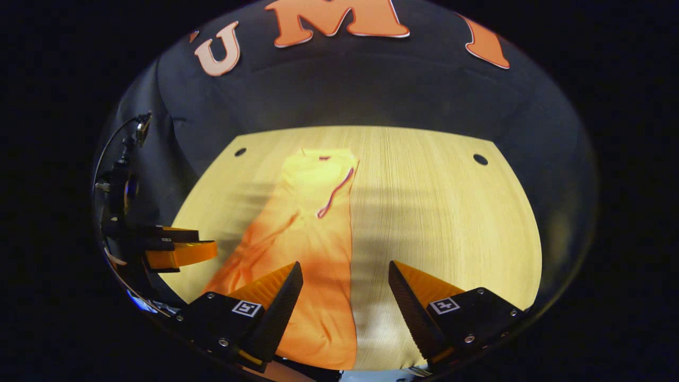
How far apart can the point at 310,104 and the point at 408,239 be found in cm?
51.7

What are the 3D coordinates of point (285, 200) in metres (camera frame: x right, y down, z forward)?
(-0.127, 0.013, 0.376)

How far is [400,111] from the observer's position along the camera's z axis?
17.06 inches

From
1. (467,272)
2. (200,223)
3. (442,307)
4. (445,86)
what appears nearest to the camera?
(442,307)

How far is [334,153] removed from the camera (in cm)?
45.8

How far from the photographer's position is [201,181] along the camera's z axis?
490 millimetres

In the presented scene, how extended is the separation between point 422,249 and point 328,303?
191 millimetres

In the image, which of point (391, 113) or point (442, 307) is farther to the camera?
point (391, 113)

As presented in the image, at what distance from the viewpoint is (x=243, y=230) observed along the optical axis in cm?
33.0

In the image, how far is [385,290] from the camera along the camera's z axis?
8.98 inches

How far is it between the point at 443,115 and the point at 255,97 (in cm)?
63.1

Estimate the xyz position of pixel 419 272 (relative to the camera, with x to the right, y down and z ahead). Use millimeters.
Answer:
(64, 70, 113)

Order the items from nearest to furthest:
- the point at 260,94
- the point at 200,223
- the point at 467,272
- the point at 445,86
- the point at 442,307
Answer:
the point at 442,307, the point at 467,272, the point at 445,86, the point at 200,223, the point at 260,94

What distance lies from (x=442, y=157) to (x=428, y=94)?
210 mm

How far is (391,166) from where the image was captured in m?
0.402

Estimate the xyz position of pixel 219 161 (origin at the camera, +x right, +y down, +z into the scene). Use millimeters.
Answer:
(-492, -158, 546)

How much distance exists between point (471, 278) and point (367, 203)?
0.279m

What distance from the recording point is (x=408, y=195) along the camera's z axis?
0.346m

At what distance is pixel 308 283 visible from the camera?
0.247 meters

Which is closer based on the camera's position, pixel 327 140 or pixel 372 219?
pixel 372 219

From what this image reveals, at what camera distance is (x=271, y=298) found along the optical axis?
0.083 meters

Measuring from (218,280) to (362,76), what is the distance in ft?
2.194
